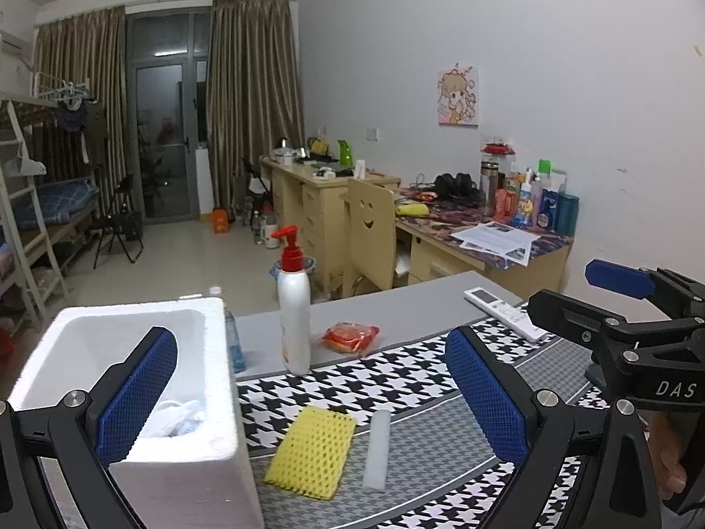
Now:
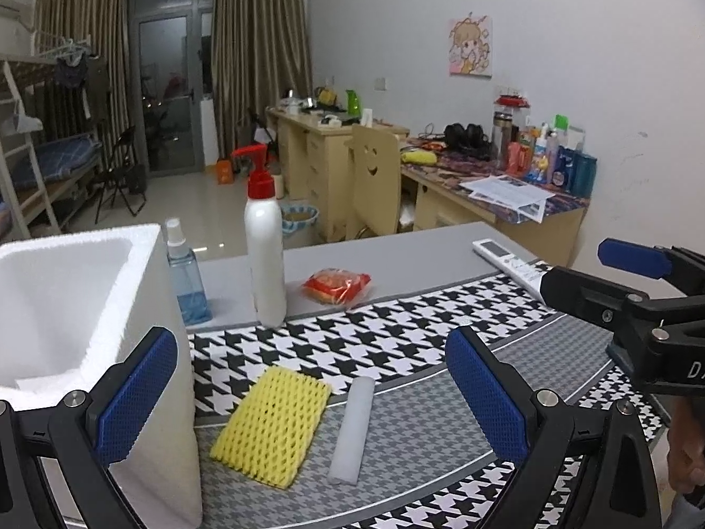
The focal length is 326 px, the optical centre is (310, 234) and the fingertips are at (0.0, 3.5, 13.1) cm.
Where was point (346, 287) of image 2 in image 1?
[360, 338]
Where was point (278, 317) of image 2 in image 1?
[305, 366]
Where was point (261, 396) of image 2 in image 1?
[301, 430]
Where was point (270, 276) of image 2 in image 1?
[301, 334]
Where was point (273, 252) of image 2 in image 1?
[304, 314]
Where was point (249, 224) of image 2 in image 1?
[284, 291]
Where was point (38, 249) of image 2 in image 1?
[105, 315]
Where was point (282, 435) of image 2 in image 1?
[322, 459]
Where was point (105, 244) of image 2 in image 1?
[175, 313]
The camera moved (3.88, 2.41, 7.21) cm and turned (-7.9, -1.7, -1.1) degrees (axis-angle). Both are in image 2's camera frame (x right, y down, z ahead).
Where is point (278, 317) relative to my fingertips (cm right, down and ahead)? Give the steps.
Match in image 1: (305, 366)
Lens distortion: small
Corrected for the turn = (305, 366) rotated by (7.9, 1.7, 1.1) degrees = (313, 316)
Disparity in x = 313 − 278 = 35 px
Pixels from centre = 313 − 310 = 3 px
Depth = (focal length × move right − pixels from centre × move ahead) / disparity = (326 × 3.88 − 3 × 7.21) / 35 = (1264.88 − 21.63) / 35 = 1243.25 / 35 = 35.5 cm
Right of the camera ≈ -3.6 cm
Down from the camera ≈ 9.3 cm
Offset = (right, down, depth) − fingertips = (-3.6, 9.3, 35.5) − (0.0, 3.5, 13.1) = (-3.6, 5.8, 22.4) cm
Between the fingers? no
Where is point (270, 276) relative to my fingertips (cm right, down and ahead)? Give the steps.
Match in image 1: (301, 334)
Lens distortion: small
Corrected for the turn = (301, 334) rotated by (7.9, 1.7, 1.1) degrees = (309, 286)
Disparity in x = 309 − 270 = 39 px
Pixels from centre = 309 − 310 = -1 px
Depth = (focal length × move right − pixels from centre × move ahead) / disparity = (326 × 3.88 − (-1) × 7.21) / 39 = (1264.88 − (-7.21)) / 39 = 1272.09 / 39 = 32.6 cm
Right of the camera = (x − centre x) × depth / focal length = (270 − 310) × 32.6 / 326 = -4.0 cm
Down from the camera = (y − centre y) × depth / focal length = (276 − 234) × 32.6 / 326 = 4.2 cm
Offset = (right, down, depth) − fingertips = (-4.0, 4.2, 32.6) − (0.0, 3.5, 13.1) = (-4.0, 0.7, 19.5) cm
Between the fingers? no
